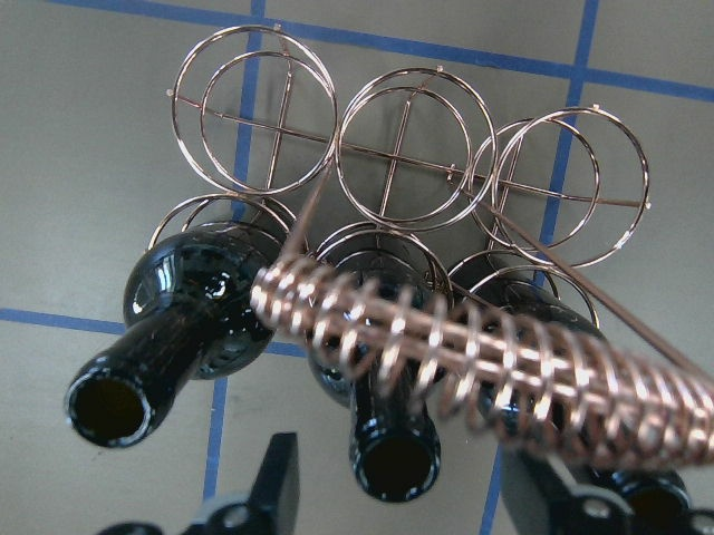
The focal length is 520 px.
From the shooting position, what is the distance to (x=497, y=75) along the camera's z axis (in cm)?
38.0

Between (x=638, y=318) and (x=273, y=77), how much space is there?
0.339 metres

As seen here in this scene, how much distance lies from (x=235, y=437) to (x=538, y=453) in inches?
14.54

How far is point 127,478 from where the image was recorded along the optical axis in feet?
1.417

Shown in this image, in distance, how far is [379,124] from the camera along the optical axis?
1.259ft

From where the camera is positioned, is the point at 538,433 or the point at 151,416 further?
the point at 151,416

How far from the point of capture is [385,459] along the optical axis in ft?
0.504

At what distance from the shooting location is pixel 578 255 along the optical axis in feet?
1.328

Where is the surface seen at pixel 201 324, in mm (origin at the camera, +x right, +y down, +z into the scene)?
(-59, 22, 195)

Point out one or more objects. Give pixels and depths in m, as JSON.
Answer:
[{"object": "coil-wrapped handle", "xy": [502, 368], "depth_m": 0.086}]

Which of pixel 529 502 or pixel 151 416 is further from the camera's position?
pixel 151 416

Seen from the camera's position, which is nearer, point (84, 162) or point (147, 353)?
point (147, 353)

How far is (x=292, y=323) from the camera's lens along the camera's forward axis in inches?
3.23

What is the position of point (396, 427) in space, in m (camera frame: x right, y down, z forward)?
(0.011, 0.048, 0.156)

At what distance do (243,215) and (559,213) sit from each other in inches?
9.51

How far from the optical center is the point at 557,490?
11.7 cm

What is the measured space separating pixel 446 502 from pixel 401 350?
1.343ft

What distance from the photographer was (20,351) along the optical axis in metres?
0.410
